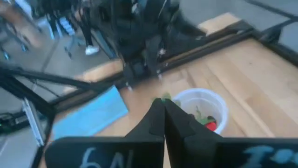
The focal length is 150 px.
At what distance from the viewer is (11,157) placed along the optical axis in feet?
1.66

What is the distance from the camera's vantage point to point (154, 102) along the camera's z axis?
99 mm

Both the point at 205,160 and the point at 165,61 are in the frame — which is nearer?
the point at 205,160

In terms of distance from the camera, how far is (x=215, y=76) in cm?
42.5

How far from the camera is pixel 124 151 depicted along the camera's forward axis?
34mm

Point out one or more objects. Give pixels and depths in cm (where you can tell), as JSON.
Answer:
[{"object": "flat teal cloth", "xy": [90, 114], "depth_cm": 48.4}, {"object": "small clear round cup", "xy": [202, 112]}]

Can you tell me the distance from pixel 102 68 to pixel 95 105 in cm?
20.8

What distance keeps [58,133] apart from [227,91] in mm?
516

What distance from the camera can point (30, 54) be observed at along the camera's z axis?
3586 millimetres

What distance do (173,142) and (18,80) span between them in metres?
0.56

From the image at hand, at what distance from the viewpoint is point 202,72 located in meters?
0.45

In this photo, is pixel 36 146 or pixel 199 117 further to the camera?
pixel 36 146

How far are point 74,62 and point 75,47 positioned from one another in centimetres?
53.7

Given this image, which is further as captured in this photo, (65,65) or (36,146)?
(65,65)

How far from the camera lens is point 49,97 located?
22.55 inches

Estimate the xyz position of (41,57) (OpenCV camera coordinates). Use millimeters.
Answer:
(-2264, -553, 3169)

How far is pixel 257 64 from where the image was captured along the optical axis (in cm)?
39.9

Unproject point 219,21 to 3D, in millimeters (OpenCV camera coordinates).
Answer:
(277, -241, 588)
